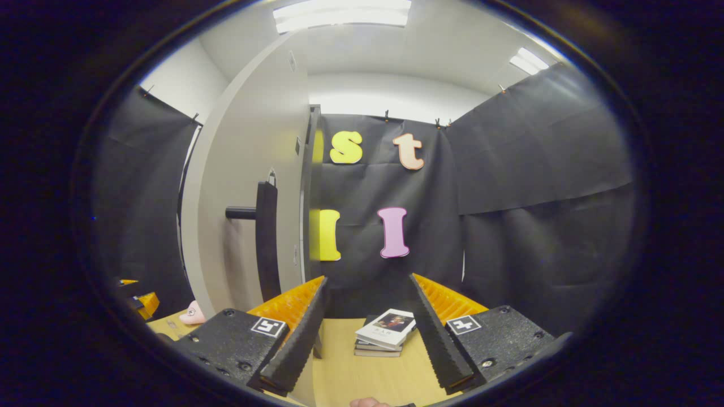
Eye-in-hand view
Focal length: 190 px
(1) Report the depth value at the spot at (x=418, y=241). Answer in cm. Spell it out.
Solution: Ninety-eight centimetres.
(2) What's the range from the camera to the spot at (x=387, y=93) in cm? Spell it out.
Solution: One hundred twenty-one centimetres.
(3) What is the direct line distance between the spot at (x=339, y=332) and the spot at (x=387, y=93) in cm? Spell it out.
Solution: One hundred ninety centimetres.
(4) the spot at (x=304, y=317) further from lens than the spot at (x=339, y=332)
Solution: No.
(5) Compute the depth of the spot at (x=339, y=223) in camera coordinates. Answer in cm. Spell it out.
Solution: Ninety-nine centimetres.
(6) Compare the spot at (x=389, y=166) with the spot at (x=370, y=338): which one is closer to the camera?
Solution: The spot at (x=370, y=338).
